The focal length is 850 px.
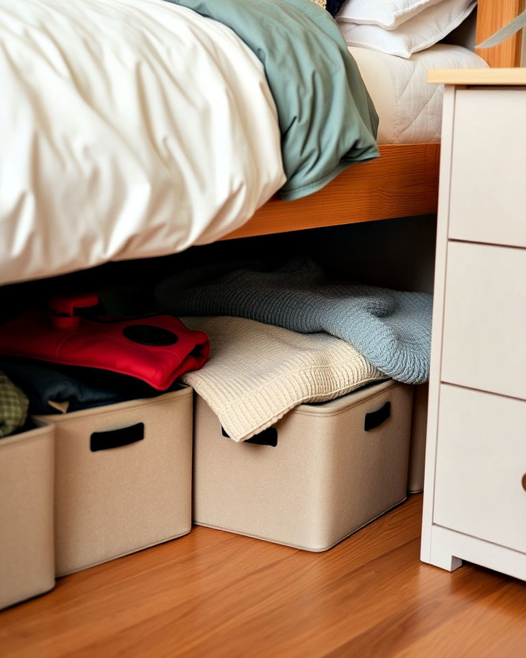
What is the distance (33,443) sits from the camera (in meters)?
1.04

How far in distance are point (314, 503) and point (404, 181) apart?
54 cm

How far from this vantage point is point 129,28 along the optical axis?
1.00 meters

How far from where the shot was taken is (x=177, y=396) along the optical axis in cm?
123

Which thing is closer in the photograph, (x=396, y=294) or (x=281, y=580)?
(x=281, y=580)

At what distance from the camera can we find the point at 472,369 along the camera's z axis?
3.70 feet

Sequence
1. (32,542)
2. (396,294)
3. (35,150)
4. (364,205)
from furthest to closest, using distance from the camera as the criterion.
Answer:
(396,294), (364,205), (32,542), (35,150)

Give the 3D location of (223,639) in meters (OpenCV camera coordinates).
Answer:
(-0.05, 0.37, 1.03)

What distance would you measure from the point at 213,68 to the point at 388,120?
1.41 feet

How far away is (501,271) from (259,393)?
0.37m

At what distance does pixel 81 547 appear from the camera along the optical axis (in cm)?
117

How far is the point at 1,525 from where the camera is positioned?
1031mm

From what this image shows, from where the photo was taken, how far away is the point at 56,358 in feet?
3.89

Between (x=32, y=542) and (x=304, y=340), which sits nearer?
(x=32, y=542)

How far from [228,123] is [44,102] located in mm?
227

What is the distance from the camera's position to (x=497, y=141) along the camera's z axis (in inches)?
41.4

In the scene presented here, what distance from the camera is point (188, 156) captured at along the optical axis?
0.97 m

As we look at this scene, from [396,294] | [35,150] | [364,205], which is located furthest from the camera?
[396,294]

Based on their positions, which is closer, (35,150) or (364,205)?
(35,150)

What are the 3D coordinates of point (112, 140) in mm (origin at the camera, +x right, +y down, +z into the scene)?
(-158, -197, 889)

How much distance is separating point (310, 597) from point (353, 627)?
9cm

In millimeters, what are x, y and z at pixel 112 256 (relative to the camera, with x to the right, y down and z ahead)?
(-163, -78, 919)

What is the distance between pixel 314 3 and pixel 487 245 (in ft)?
1.54
